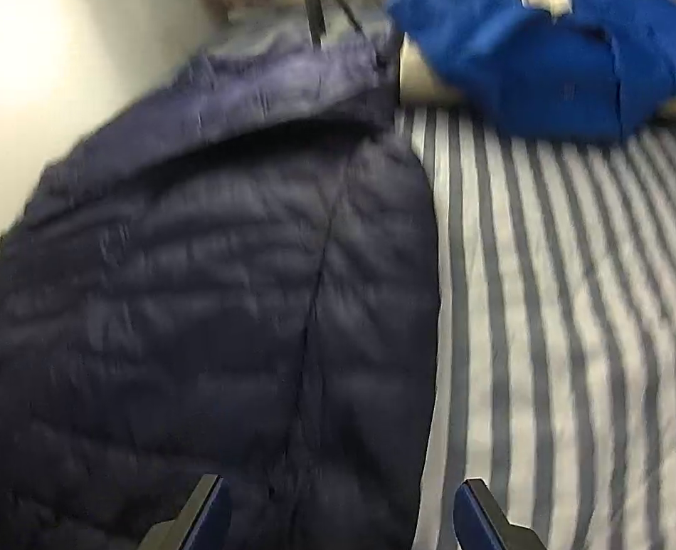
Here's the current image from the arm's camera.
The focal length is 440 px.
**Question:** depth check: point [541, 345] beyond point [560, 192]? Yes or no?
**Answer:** no

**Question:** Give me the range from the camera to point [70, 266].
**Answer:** 14.1 in

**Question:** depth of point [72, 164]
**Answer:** 20.8 in

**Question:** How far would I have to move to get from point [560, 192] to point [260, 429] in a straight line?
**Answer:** 9.9 in

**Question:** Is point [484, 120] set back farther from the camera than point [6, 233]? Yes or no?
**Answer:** no

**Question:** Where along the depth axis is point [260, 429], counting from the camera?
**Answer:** 8.1 in

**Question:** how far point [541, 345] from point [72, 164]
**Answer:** 24.0 in

